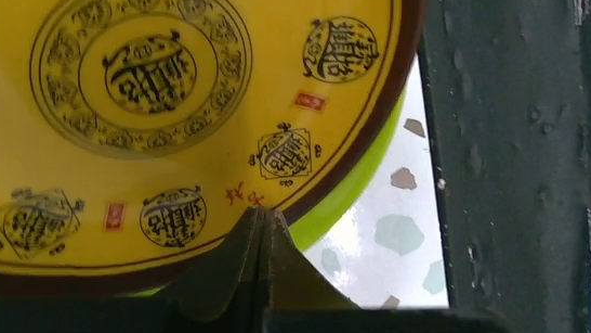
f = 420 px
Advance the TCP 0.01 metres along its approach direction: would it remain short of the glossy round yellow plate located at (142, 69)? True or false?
true

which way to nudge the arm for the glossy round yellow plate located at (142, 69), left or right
left

